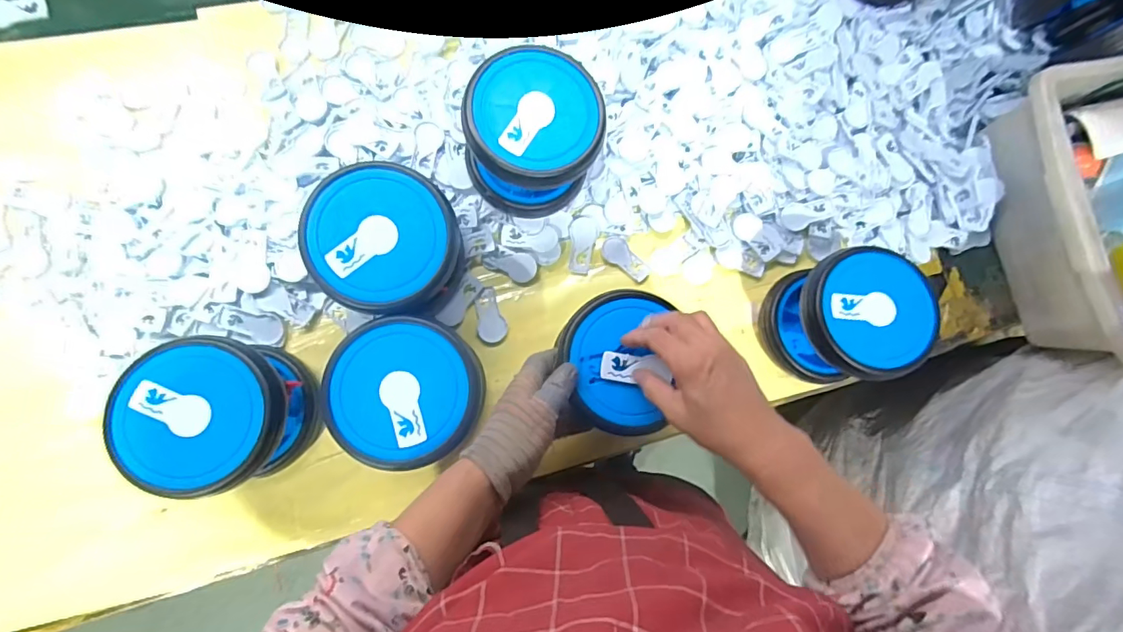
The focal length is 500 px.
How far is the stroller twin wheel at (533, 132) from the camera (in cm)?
51.5
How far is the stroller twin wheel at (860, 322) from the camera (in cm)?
54.0
